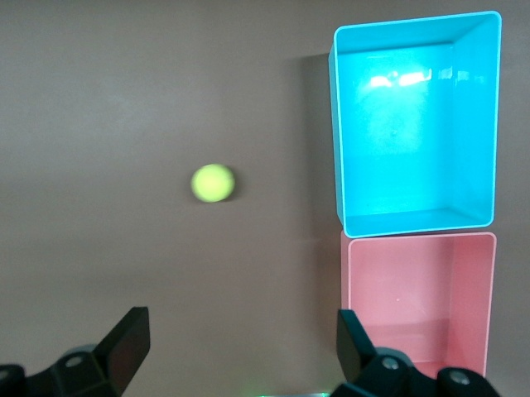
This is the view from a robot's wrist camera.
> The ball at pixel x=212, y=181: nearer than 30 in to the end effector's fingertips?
Yes.
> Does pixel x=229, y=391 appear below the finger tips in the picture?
Yes.
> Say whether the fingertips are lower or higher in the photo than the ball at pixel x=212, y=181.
Lower.
